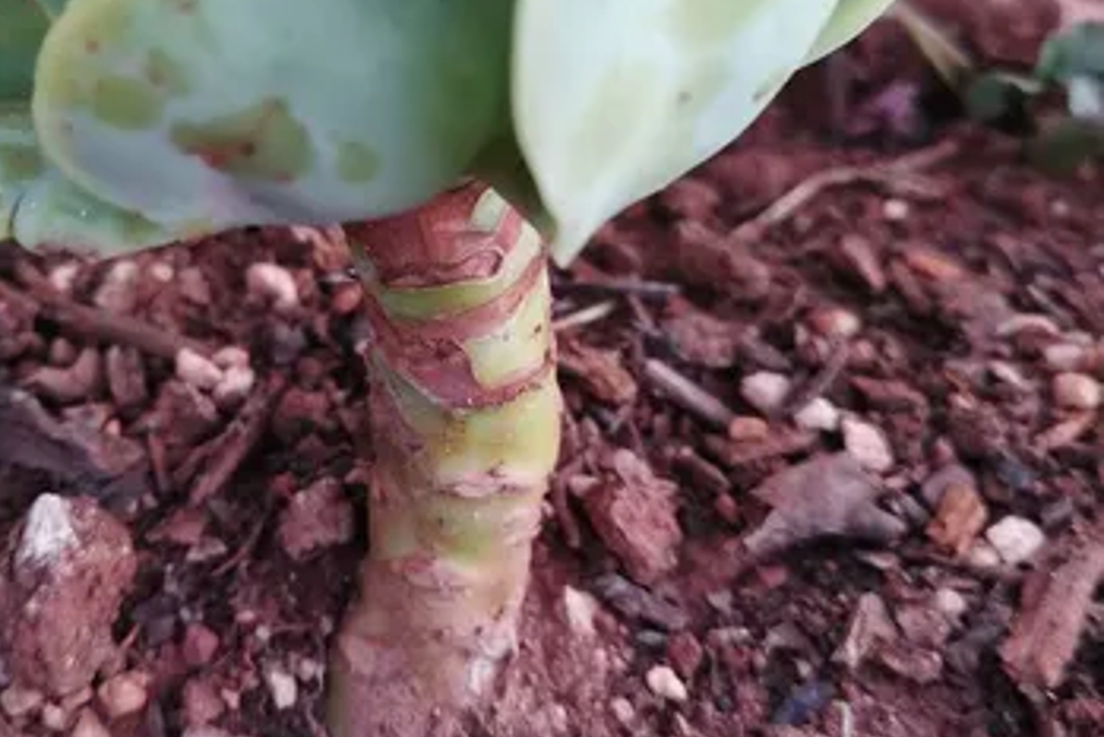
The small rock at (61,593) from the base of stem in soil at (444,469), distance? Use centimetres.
6.2 centimeters
